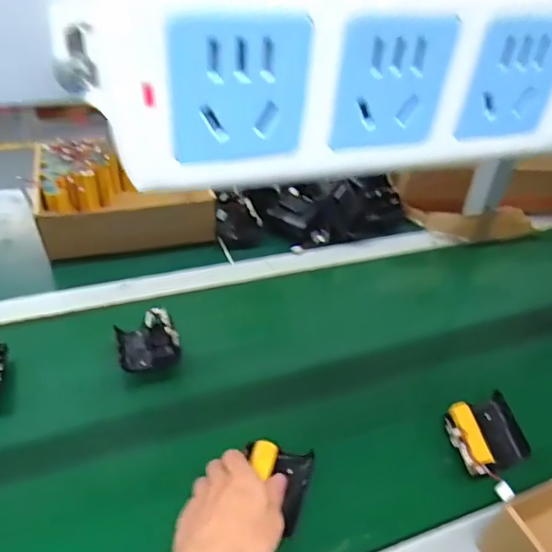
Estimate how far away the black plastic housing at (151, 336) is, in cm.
60.3
